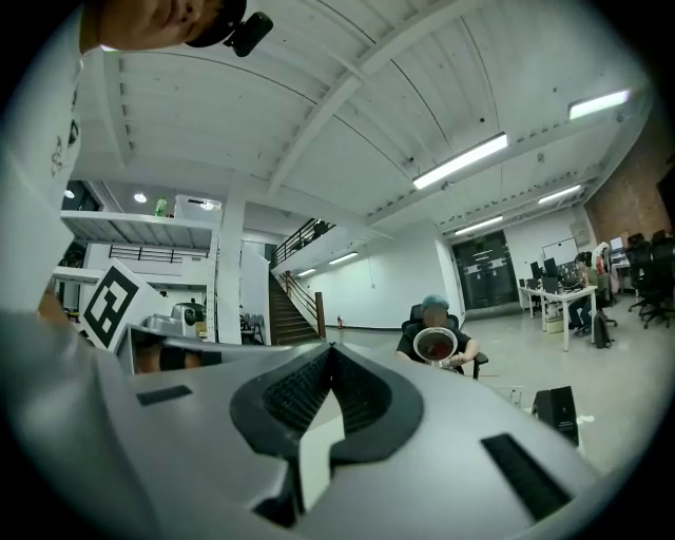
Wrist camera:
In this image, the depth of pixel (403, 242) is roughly 386.3 centimeters.
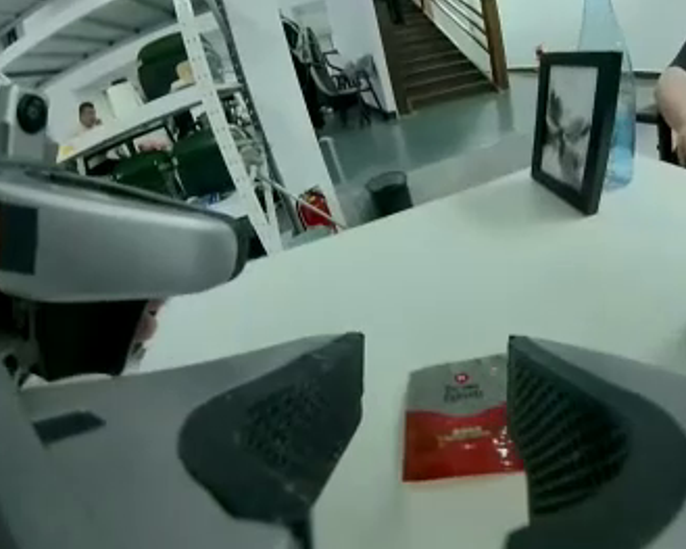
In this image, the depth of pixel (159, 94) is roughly 105.0 centimeters.
